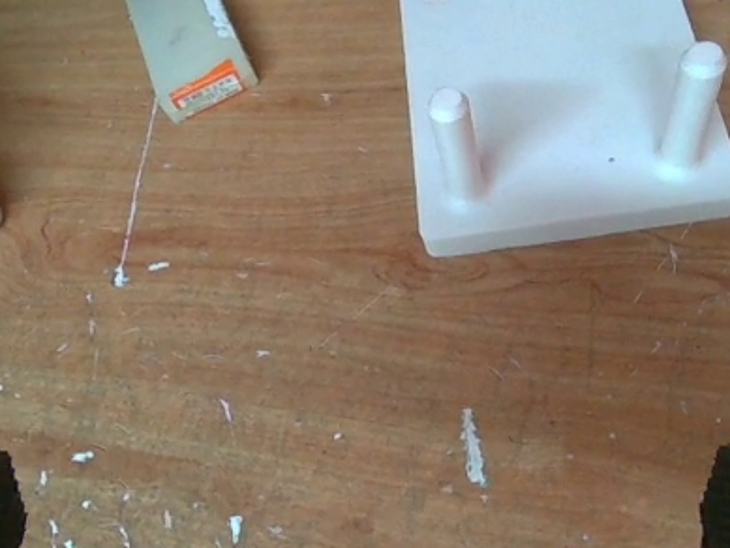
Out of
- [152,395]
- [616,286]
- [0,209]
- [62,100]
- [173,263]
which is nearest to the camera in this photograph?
[616,286]

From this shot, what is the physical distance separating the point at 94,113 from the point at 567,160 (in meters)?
0.241

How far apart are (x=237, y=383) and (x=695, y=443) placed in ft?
0.552

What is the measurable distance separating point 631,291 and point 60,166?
0.276 m

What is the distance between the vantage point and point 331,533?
0.262 meters

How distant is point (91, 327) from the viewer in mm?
320

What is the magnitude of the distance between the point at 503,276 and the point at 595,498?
86 mm

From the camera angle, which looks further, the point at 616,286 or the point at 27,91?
the point at 27,91

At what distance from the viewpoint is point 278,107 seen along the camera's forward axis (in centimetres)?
34.8

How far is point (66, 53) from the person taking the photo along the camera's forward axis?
15.70 inches

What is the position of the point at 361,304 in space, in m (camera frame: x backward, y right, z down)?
(-0.295, -0.002, 0.012)

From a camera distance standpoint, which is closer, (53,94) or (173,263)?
(173,263)

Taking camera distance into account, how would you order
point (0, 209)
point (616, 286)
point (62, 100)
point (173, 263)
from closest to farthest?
point (616, 286) < point (173, 263) < point (0, 209) < point (62, 100)

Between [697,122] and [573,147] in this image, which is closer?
[697,122]

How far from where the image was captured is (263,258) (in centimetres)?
31.5

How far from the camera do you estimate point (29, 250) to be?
1.137 ft

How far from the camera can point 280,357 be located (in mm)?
294

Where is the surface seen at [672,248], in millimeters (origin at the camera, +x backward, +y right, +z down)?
(-276, 116, -10)

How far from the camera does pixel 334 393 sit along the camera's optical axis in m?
0.283

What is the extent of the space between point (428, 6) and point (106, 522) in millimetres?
259

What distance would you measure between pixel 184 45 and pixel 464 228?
175 mm

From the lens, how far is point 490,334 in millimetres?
278

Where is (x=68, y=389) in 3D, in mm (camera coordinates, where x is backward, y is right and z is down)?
(-310, -126, 49)
